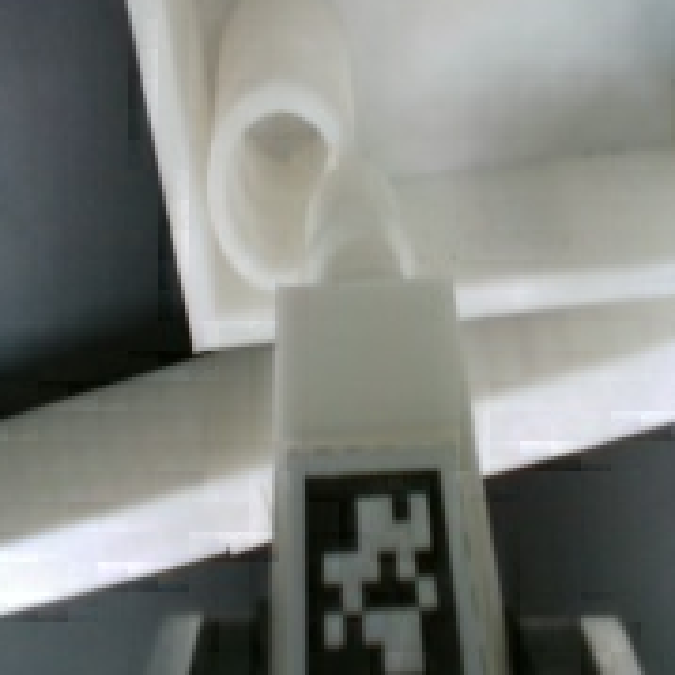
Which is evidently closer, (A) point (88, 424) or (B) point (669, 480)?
(A) point (88, 424)

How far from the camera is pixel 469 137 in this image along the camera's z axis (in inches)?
6.28

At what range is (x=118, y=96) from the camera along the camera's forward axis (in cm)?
15.3

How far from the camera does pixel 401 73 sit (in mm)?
151

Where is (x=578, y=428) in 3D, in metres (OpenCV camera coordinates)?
(0.069, 0.014, 0.169)

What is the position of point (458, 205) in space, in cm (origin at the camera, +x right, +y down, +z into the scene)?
(3.2, -2.0, 15.8)

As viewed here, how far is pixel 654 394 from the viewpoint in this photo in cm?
16.5

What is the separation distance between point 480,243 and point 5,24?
0.120 m

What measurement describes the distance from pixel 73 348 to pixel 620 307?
0.530ft

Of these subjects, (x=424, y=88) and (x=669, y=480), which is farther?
(x=669, y=480)

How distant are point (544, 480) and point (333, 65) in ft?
0.460

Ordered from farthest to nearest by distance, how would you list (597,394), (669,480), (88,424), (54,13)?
(669,480) > (88,424) > (597,394) > (54,13)

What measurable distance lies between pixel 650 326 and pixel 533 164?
3.9 cm

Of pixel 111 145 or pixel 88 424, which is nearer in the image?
pixel 111 145

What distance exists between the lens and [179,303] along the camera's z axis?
0.184 m

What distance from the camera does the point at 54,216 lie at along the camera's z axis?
0.168m

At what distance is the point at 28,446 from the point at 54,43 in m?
0.081

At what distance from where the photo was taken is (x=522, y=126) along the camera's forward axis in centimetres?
15.9

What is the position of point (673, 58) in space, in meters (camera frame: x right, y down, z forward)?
(0.086, -0.040, 0.152)

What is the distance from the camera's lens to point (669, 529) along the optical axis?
0.247m

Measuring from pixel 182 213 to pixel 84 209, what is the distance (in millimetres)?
53

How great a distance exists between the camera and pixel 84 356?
0.191m

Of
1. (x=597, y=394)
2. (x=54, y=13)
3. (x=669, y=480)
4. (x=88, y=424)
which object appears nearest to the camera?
(x=54, y=13)
